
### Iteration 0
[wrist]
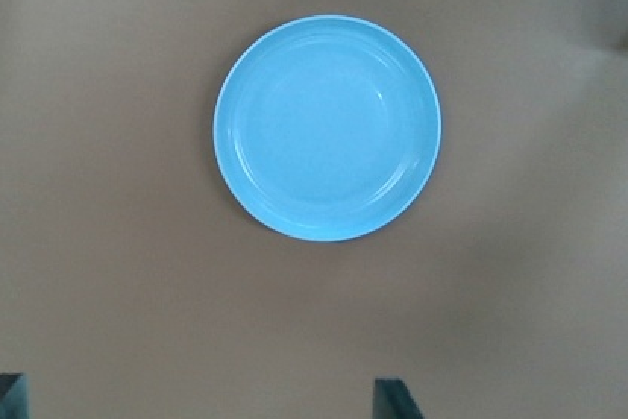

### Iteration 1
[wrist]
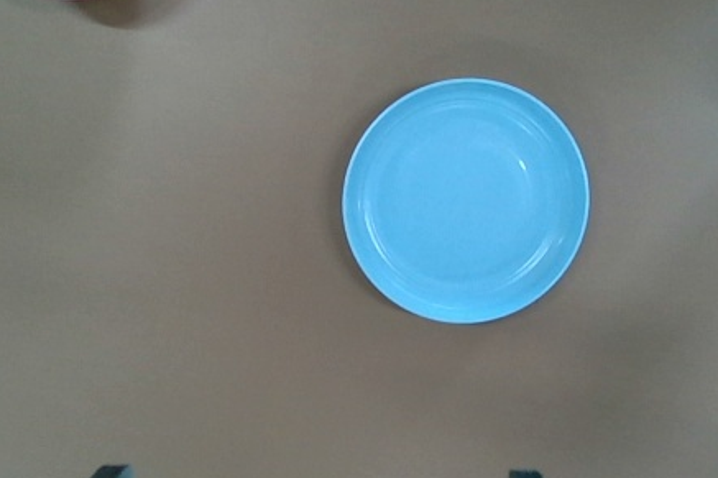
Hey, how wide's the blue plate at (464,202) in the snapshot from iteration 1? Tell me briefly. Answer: roughly 8.0 in
